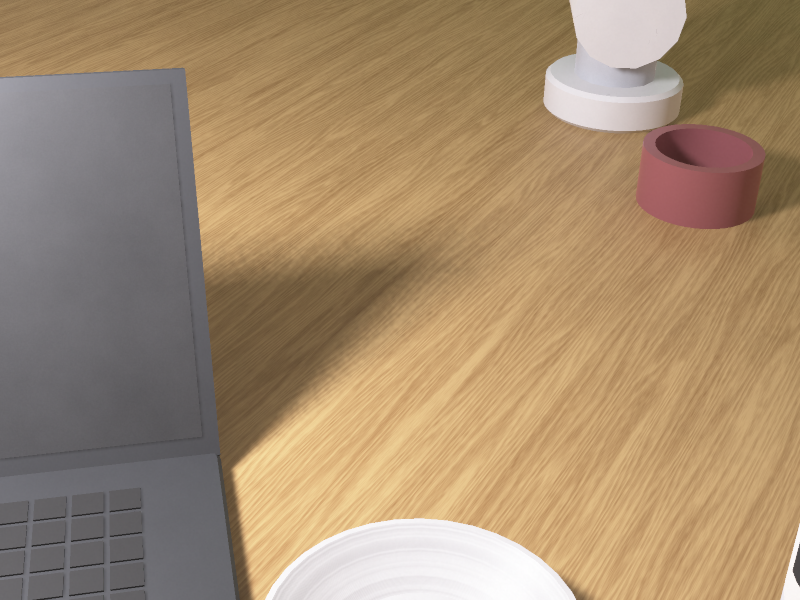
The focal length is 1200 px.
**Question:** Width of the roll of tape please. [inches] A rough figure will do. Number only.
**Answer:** 4

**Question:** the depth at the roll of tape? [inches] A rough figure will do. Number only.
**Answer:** 36

